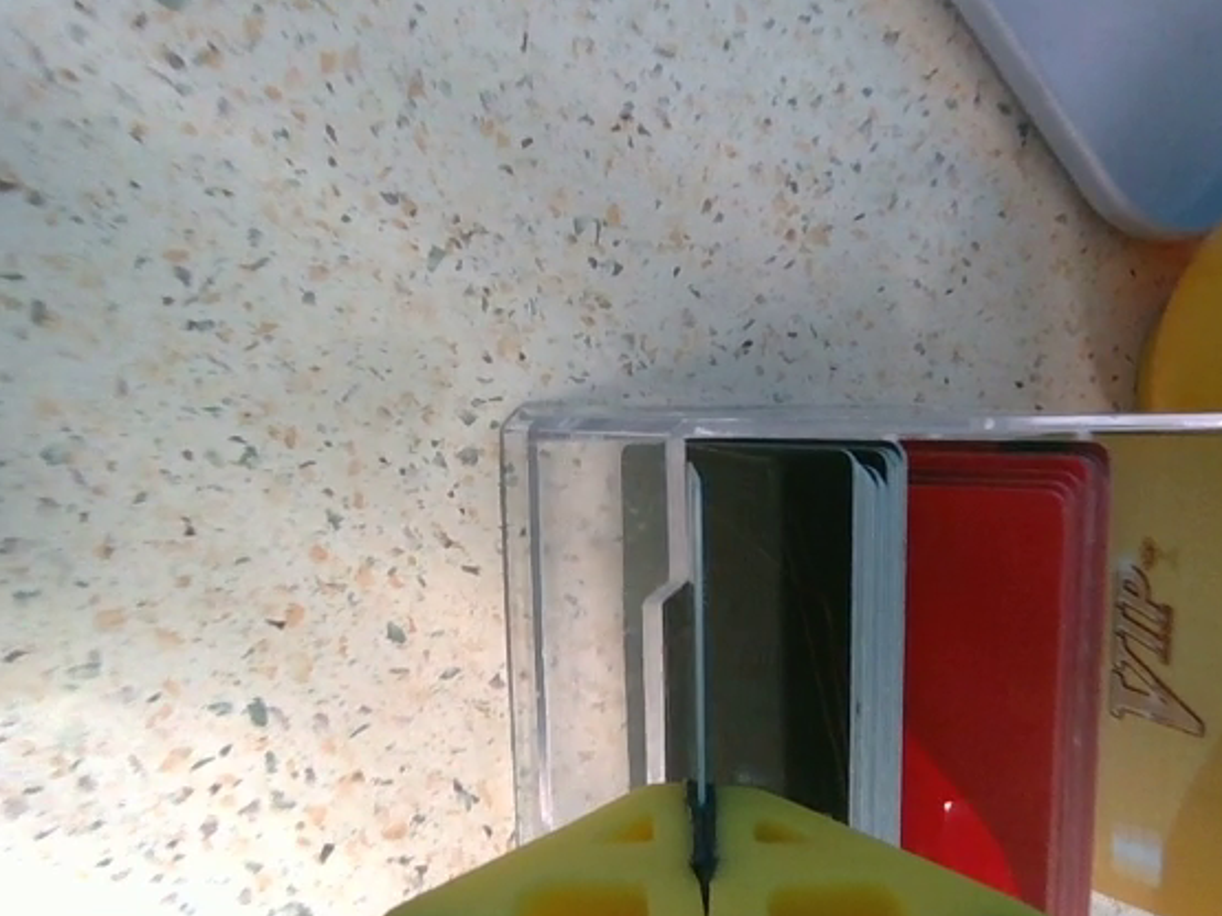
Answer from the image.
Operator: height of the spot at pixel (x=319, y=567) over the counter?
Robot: approximately 0 millimetres
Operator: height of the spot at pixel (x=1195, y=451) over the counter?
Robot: approximately 62 millimetres
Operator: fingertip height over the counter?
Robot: approximately 82 millimetres
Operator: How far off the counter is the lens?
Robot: approximately 164 millimetres
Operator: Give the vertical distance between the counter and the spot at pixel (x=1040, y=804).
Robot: approximately 61 millimetres
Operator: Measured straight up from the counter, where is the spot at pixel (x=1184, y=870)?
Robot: approximately 64 millimetres
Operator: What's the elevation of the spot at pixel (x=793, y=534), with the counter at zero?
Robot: approximately 52 millimetres
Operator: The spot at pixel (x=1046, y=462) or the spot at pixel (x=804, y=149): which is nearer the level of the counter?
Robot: the spot at pixel (x=804, y=149)
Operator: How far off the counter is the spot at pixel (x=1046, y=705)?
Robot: approximately 62 millimetres
